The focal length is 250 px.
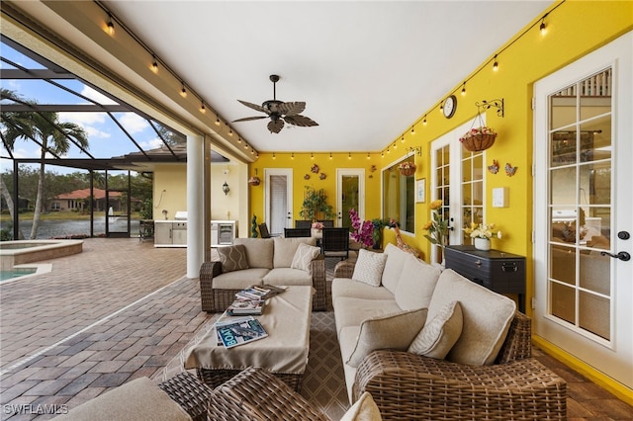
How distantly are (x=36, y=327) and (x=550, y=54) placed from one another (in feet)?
19.2

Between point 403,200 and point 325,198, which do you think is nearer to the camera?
point 403,200

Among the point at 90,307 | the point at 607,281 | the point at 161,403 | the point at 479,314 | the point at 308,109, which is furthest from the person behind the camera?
the point at 308,109

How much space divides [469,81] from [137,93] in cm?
425

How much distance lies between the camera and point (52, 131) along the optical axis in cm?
700

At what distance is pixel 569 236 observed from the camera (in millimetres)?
2154

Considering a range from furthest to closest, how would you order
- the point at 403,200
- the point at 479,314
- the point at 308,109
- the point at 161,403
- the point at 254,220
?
the point at 254,220, the point at 403,200, the point at 308,109, the point at 479,314, the point at 161,403

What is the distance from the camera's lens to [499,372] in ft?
3.70

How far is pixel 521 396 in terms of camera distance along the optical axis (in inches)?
39.8

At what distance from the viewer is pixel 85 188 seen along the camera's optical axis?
918cm

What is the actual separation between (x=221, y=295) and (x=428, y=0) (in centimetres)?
367

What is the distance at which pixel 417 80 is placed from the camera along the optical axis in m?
3.38

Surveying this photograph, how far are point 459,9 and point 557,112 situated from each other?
4.28 ft

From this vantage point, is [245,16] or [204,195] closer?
[245,16]

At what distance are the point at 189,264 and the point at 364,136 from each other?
15.7ft

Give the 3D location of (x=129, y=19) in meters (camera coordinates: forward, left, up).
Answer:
(2.31, 1.76, 1.80)

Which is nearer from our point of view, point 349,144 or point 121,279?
point 121,279

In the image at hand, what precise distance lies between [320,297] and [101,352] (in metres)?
2.22

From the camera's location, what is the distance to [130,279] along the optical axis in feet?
14.6

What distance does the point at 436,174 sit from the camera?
4270mm

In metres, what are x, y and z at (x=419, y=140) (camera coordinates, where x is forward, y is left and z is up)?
(4.81, -2.03, 1.37)

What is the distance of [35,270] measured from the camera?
5.03 metres

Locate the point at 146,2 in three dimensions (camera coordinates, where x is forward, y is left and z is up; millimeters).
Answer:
(2113, 1462, 1795)
